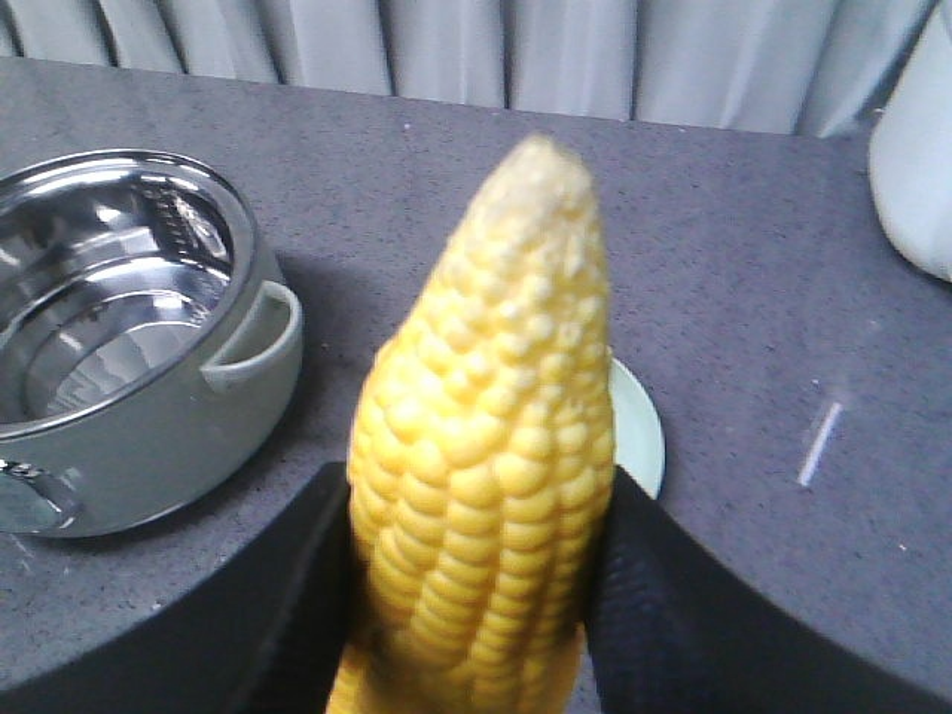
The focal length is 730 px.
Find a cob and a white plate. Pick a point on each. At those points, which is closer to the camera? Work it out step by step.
Cob: at (481, 460), depth ≈ 9.2 cm
White plate: at (640, 439), depth ≈ 48.9 cm
Comparison: 9.2 < 48.9
Answer: cob
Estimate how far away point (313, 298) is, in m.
0.609
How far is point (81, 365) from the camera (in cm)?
55.2
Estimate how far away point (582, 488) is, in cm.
9.7
